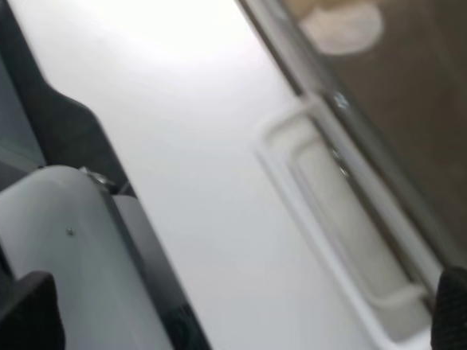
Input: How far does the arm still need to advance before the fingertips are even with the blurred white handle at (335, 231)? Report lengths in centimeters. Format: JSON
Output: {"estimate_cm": 18.4}
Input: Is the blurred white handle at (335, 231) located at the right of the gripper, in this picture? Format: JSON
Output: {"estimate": true}
